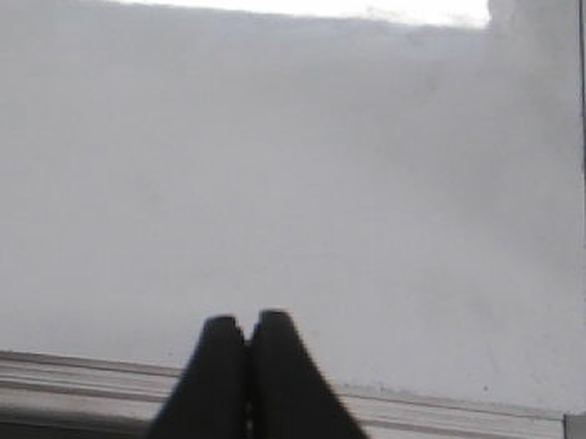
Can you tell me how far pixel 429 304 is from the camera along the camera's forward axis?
28.6cm

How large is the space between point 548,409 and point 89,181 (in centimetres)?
17.1

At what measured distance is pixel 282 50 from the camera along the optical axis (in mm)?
302

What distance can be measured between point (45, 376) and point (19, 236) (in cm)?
4.8

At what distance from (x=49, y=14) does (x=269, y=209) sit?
110 mm

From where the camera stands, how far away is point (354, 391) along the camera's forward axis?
27.7 cm

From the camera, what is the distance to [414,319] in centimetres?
28.5

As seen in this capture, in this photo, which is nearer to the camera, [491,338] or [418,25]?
[491,338]

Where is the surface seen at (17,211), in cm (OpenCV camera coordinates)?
(-9.5, -0.3, 27.9)

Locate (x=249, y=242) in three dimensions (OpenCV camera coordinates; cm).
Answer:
(-1.5, 0.8, 28.5)

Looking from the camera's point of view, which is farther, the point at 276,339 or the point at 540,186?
the point at 540,186

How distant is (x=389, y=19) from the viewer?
309mm

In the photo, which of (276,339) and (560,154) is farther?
(560,154)

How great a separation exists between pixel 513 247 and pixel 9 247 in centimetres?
17.4

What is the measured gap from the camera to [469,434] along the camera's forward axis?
10.69 inches

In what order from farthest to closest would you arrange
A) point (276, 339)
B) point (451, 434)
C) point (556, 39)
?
point (556, 39) → point (451, 434) → point (276, 339)

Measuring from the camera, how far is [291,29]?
0.999 ft

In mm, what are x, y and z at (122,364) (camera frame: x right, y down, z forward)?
(-56, 48, 273)

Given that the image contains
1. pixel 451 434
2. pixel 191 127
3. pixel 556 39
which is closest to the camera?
pixel 451 434

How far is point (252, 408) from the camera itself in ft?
0.293

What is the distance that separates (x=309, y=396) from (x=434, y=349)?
0.200 meters

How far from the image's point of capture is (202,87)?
0.296 m

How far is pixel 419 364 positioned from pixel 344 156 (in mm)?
76
